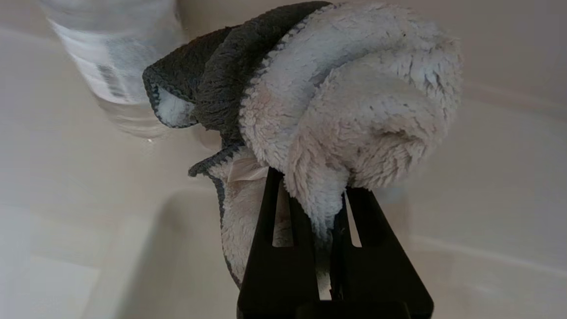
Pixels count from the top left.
[request] how far between pixel 496,266 and pixel 547,265
(Unit: centimeters)
[reply] 2.6
[request] How far from pixel 19,36 is pixel 320,169? (Unit: centimeters)
[reply] 31.2
[request] Depth estimate for pixel 547,265, please. (Unit: centimeters)
[reply] 18.7
[request] Work out how far pixel 512,35 is from pixel 71,248. (Unit: centimeters)
[reply] 31.4
[request] Pixel 19,36 and pixel 471,30: which is further from the camera?
[reply] pixel 19,36
